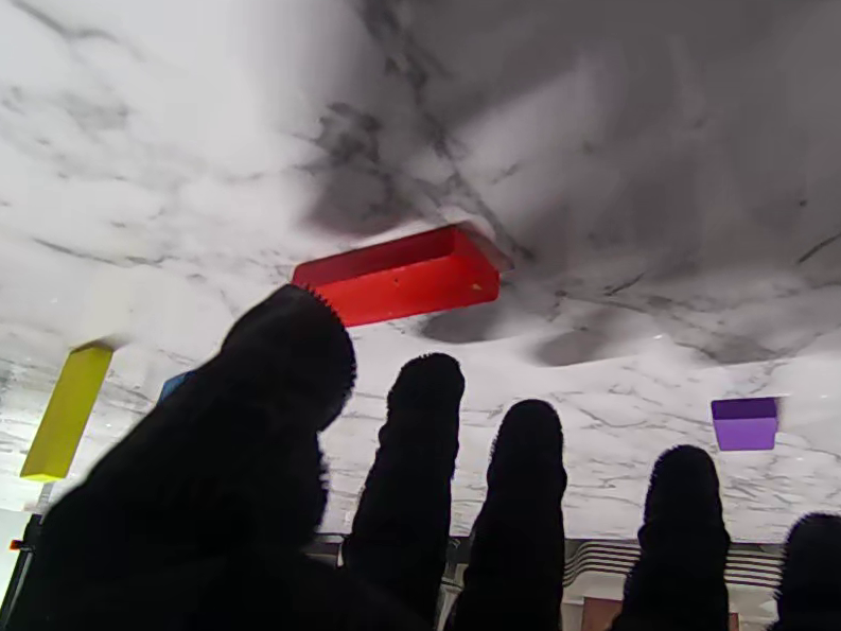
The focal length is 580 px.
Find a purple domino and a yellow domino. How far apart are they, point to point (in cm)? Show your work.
Purple domino: at (745, 417), depth ≈ 18.9 cm
Yellow domino: at (90, 358), depth ≈ 18.9 cm
Gap across the image ≈ 21.5 cm
Depth gap = 18.9 - 18.9 = 0.0 cm
Straight-line distance = √(gap across the image² + depth gap²) = √(21.5² + 0.0²) = 21.5 cm
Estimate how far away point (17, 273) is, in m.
0.146
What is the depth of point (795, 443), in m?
0.232
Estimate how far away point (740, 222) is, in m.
0.106
